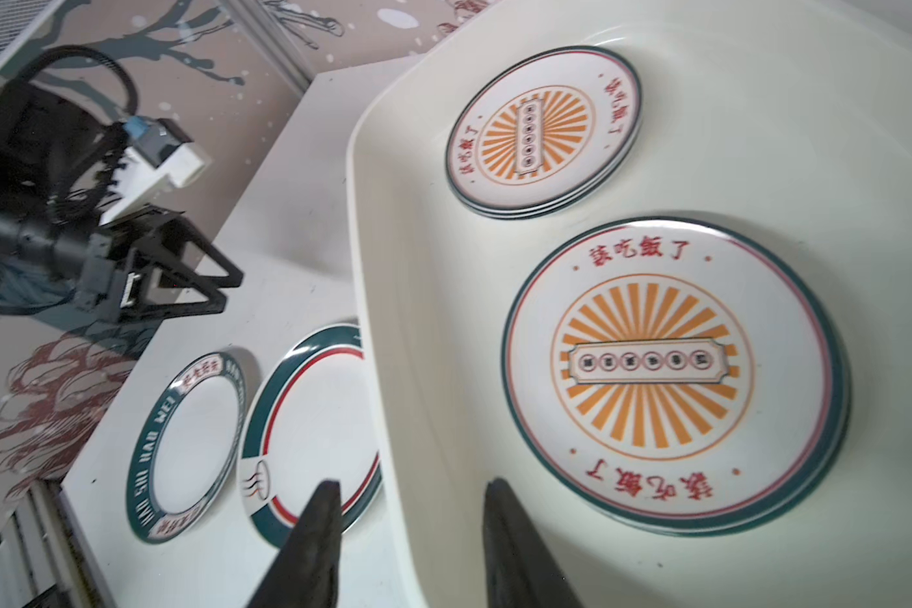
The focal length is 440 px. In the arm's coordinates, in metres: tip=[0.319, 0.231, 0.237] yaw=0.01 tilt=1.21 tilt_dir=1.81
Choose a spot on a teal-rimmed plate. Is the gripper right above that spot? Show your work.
Teal-rimmed plate: at (311, 439)
Spot straight below the gripper: (614, 575)
Error right in the image: about -0.236 m
Error up in the image: about 0.106 m
Image right, in the arm's axes = (cos(yaw), sin(yaw)) = (cos(0.01), sin(0.01)) = (1.000, 0.010)
Image up, in the arm's axes = (-sin(yaw), cos(yaw)) = (-0.010, 1.000)
Move = error right * image right + error up * image up = -0.236 * (1.000, 0.010) + 0.106 * (-0.010, 1.000) = (-0.237, 0.104) m
New position = tip + move = (0.319, 0.231) + (-0.237, 0.104) = (0.082, 0.335) m
Length of the move = sqrt((-0.237)^2 + 0.104^2) = 0.259 m
Lined up (within 0.02 m)? 0.259 >= 0.02, so no
